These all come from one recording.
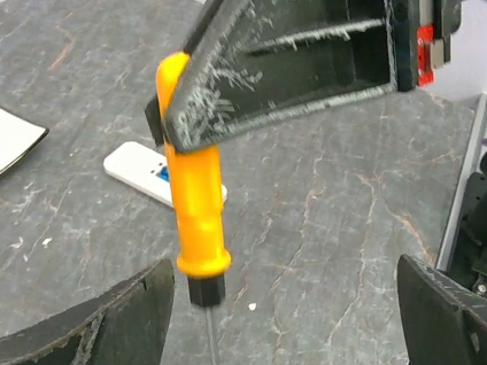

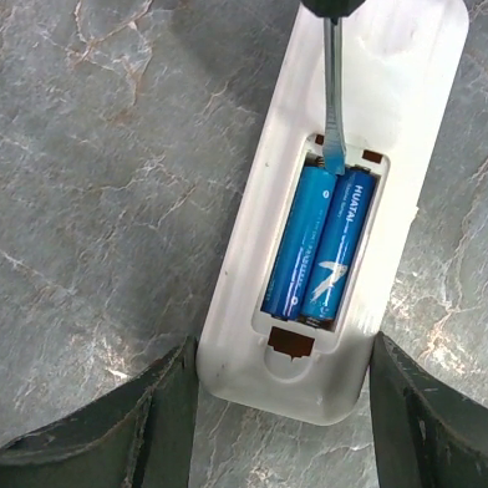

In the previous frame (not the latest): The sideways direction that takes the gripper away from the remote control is right.
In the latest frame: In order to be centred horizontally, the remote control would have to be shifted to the left.
